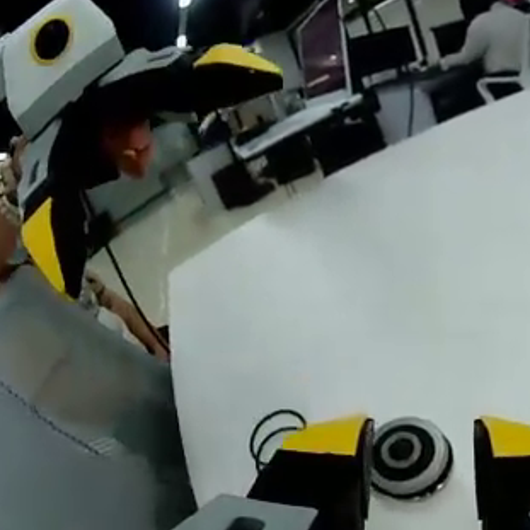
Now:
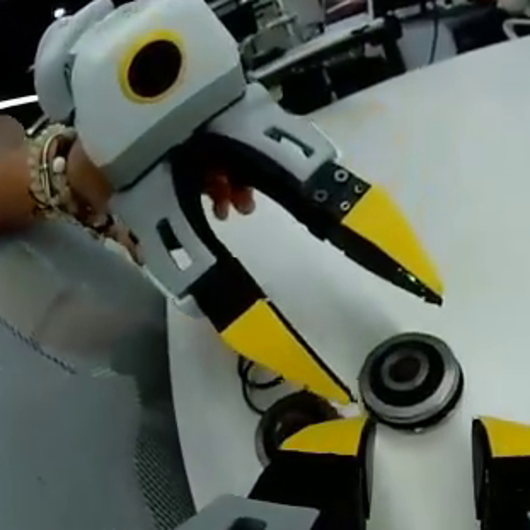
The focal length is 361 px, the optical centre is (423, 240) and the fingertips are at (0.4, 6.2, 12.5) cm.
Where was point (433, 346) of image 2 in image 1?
[424, 429]
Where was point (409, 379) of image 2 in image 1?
[405, 457]
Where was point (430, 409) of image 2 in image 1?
[425, 481]
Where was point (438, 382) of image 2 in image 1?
[431, 458]
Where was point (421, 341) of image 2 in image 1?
[413, 425]
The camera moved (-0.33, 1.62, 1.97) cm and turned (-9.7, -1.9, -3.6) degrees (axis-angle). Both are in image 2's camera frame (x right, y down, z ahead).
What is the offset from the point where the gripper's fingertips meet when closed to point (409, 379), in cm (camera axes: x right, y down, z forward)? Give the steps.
Same point in image 1: (405, 457)
Lens distortion: too large to triangulate
Estimated depth: about 13.6 cm
Right of the camera: about -0.6 cm
Down from the camera: about 5.5 cm
From the fingertips = (right, down, depth) - fingertips = (-0.6, 5.5, 13.6) - (0.4, 6.2, 12.5) = (-1.0, -0.7, 1.1) cm
Between the fingers? maybe
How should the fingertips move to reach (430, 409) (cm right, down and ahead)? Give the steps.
Same point in image 1: (425, 481)
Lens distortion: too large to triangulate
Estimated depth: about 12.7 cm
Right of the camera: about 0.2 cm
Down from the camera: about 6.5 cm
From the fingertips = (right, down, depth) - fingertips = (0.2, 6.5, 12.7) - (0.4, 6.2, 12.5) = (-0.2, 0.3, 0.2) cm
Between the fingers? yes
